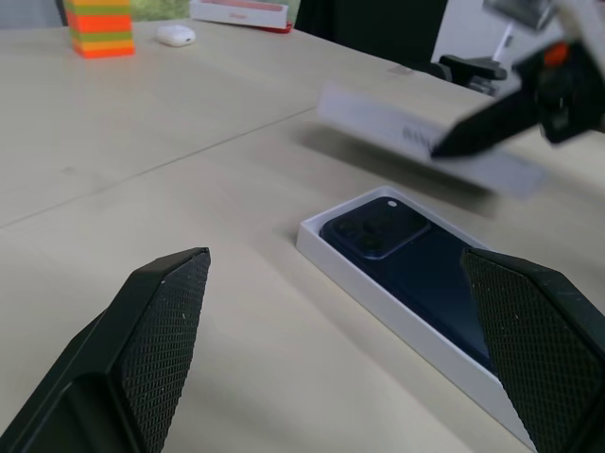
farther from camera (the point at (271, 18) vs the lid near (415, 141)) ... point at (271, 18)
lens-to-point at (470, 277) distance (inches) ... 3.8
the lid near (415, 141) to the point at (301, 240) dist (inches) ... 5.2
